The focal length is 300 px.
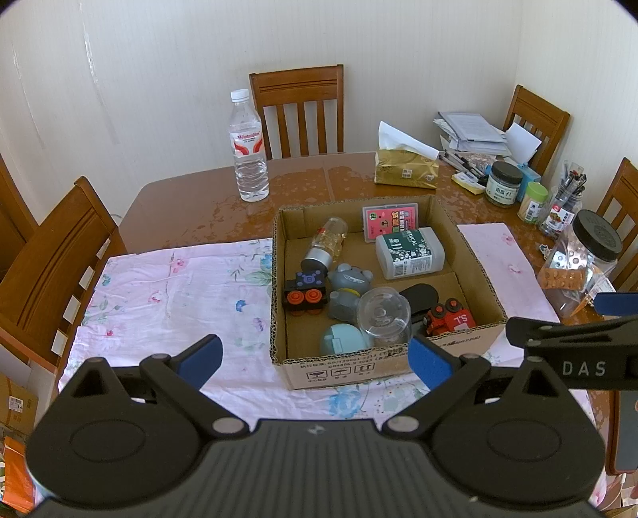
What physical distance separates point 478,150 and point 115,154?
1.684m

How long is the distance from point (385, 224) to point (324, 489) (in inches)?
16.68

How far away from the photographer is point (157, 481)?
3.8 cm

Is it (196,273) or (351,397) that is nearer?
(351,397)

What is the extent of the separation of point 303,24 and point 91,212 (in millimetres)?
1032

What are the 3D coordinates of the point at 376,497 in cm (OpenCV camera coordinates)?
(1.0, 3.9, 3.8)

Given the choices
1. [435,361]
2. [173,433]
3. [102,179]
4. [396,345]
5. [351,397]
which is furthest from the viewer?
[102,179]

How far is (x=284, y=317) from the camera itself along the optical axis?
35.8cm

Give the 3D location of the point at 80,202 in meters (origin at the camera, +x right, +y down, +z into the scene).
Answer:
(-0.507, -0.142, 0.480)

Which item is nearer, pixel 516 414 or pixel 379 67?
pixel 516 414

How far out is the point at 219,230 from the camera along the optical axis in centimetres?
51.7

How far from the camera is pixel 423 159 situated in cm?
54.0

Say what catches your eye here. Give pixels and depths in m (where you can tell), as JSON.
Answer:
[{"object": "cardboard box", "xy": [278, 302], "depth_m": 0.325}, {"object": "white medical bottle", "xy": [410, 253], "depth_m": 0.371}, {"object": "floral cloth", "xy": [167, 295], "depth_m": 0.414}, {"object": "red toy truck", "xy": [448, 318], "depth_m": 0.305}, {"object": "clear glass", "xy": [384, 314]}]

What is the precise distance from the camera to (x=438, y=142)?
1.338m

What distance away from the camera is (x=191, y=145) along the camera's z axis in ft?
4.021

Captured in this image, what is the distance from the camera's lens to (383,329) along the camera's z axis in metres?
0.257

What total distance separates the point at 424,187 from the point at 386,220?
0.201m

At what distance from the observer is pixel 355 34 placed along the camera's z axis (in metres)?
0.934
